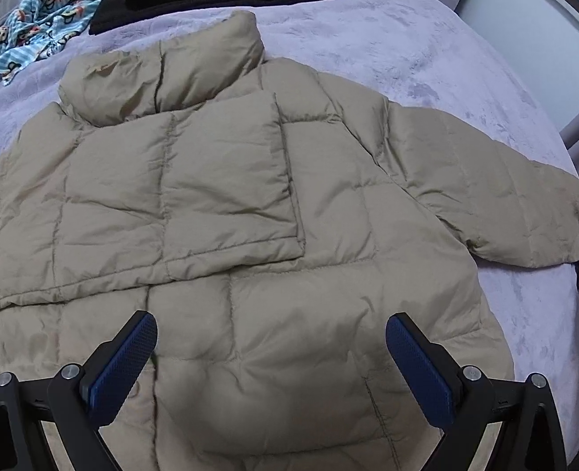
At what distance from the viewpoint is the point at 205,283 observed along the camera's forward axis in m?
0.176

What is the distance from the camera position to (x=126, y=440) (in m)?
0.117

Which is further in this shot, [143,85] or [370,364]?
[143,85]

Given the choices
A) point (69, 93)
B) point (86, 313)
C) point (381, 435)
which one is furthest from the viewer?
point (69, 93)

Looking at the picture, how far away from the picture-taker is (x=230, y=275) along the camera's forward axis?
18.2 cm

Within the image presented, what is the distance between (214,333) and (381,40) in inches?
17.92

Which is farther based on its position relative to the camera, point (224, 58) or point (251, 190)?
point (224, 58)

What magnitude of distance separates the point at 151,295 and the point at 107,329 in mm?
43

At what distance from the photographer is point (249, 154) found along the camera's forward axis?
0.623 ft

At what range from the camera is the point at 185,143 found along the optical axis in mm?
203

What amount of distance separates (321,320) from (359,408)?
0.064m

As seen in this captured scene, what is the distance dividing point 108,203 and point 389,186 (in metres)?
0.221

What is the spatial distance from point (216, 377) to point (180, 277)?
7.1cm

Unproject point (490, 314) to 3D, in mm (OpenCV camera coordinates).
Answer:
(172, 66, 182)

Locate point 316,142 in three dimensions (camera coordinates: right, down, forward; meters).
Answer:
(0.023, -0.076, 0.217)

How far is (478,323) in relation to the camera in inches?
6.92

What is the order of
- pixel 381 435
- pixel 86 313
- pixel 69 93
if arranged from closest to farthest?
pixel 381 435, pixel 86 313, pixel 69 93

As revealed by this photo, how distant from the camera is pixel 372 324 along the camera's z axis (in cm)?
16.5

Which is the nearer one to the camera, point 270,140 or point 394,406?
point 394,406

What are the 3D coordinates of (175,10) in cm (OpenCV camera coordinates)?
(-19.0, -39.7, 33.1)

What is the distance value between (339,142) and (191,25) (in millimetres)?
324

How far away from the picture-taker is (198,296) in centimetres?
17.2

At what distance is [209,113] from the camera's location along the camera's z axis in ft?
0.680
